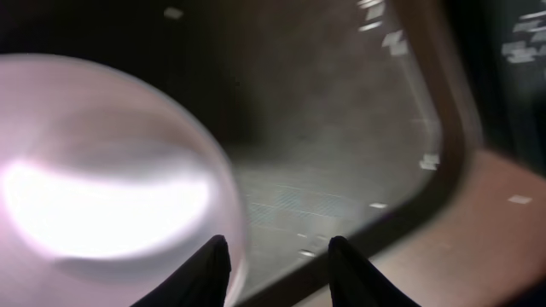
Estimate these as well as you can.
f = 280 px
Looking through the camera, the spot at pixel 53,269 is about 13.8 centimetres away.
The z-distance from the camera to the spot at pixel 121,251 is 14.5 centimetres.
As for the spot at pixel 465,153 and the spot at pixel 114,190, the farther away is the spot at pixel 465,153.
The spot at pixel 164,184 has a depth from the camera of 14.2 centimetres.
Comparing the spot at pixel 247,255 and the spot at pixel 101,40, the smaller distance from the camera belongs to the spot at pixel 101,40.
